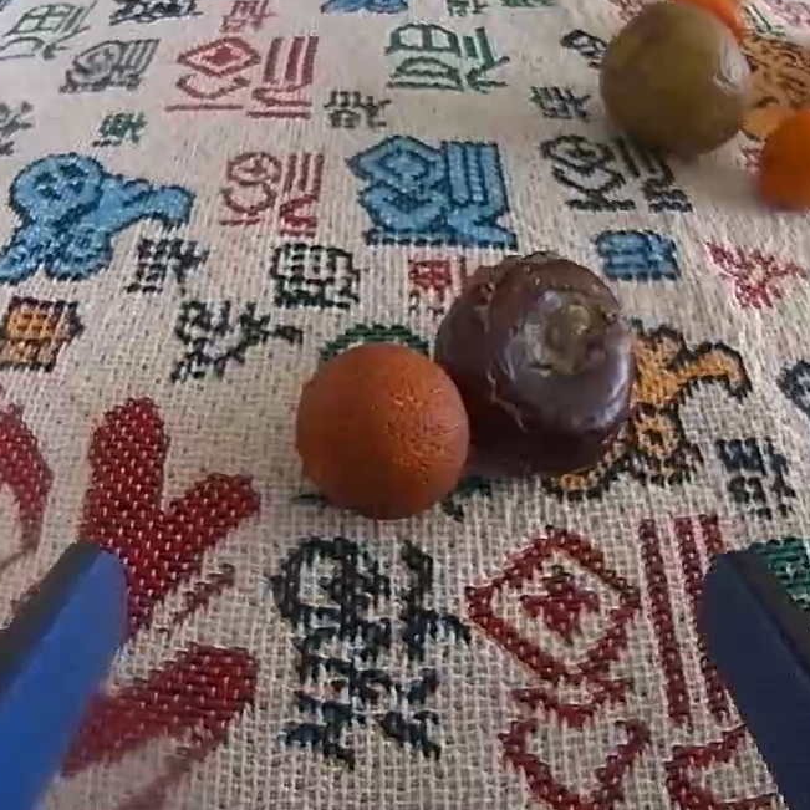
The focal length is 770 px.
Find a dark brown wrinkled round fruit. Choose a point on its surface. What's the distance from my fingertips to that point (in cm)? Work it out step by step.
Where the fingertips would meet: at (406, 542), depth ≈ 13.1 cm
Dark brown wrinkled round fruit: at (531, 346), depth ≈ 14.5 cm
Forward = object depth − fingertip depth = 14.5 − 13.1 = 1.4 cm
Right of the fingertips ≈ 2.4 cm
Down from the fingertips ≈ -3.4 cm
Distance = √(forward² + right² + down²) = √(1.4² + 2.4² + (-3.4)²) = 4.4 cm
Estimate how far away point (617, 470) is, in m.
0.15
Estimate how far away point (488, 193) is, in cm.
21.4
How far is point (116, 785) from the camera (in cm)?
10.7
